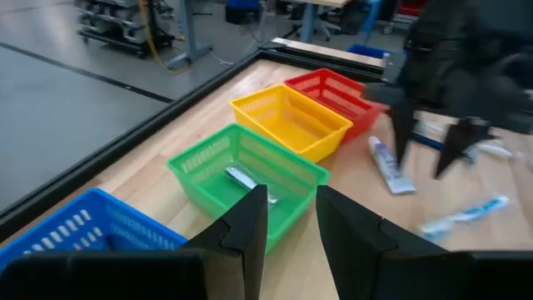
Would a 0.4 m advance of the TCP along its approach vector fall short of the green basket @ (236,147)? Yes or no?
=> no
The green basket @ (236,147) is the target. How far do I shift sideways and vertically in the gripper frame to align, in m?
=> It's 0.056 m left and 0.065 m down in the gripper's frame.
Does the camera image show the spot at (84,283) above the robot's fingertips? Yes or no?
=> No.
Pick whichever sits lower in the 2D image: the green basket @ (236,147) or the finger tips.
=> The finger tips are lower in the 2D image.
